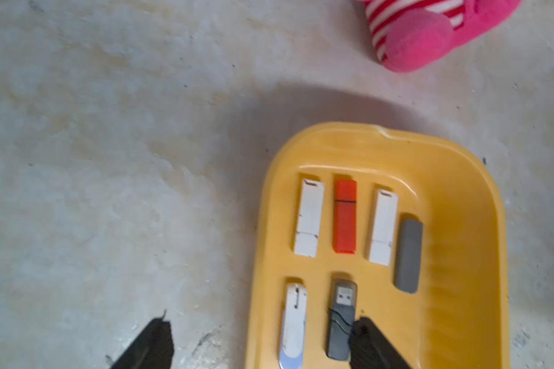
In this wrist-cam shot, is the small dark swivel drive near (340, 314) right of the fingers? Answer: yes
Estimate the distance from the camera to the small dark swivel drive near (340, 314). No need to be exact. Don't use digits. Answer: twenty-three centimetres
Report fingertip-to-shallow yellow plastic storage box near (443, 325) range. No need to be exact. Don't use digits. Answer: twenty centimetres
